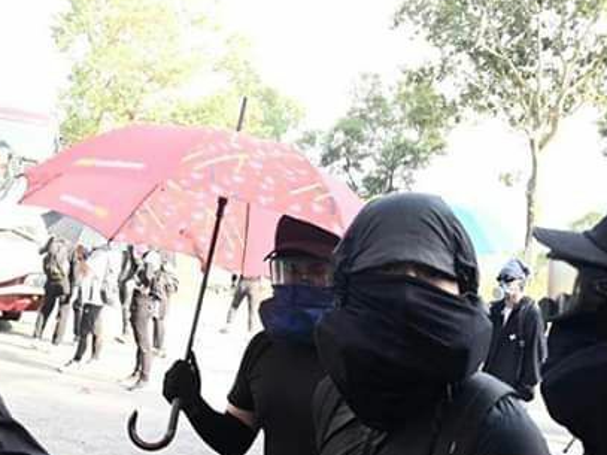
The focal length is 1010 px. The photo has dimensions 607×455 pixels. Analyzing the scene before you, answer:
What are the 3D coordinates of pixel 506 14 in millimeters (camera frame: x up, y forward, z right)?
(5169, 25664, 4933)

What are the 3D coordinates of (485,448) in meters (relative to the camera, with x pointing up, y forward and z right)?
(-0.42, 1.92, 0.35)

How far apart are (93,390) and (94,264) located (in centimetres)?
215

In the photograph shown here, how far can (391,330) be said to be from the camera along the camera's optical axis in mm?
2064

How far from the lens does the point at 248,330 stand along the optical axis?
20.1 metres

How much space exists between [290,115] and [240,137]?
55740 mm

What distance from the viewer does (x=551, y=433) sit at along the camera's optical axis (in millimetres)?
11998

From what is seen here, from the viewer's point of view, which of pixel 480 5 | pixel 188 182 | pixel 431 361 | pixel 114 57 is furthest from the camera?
pixel 114 57

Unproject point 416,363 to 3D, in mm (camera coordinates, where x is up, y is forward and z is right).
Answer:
(-273, 2027, 226)

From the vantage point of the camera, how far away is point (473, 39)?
2615 cm

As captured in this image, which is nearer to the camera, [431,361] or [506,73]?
[431,361]

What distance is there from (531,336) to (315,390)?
622cm

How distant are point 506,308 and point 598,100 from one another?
61.2ft

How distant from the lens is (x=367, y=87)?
5240 centimetres

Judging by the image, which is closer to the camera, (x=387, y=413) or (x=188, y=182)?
(x=387, y=413)

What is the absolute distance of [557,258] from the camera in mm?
1739

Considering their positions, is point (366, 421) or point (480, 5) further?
point (480, 5)

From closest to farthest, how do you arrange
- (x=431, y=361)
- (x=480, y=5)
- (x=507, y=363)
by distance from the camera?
(x=431, y=361), (x=507, y=363), (x=480, y=5)

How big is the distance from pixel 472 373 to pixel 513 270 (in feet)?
23.2

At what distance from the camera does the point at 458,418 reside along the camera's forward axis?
1998 millimetres

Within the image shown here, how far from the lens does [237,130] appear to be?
4.83m

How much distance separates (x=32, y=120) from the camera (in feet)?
49.3

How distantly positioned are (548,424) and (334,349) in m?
11.2
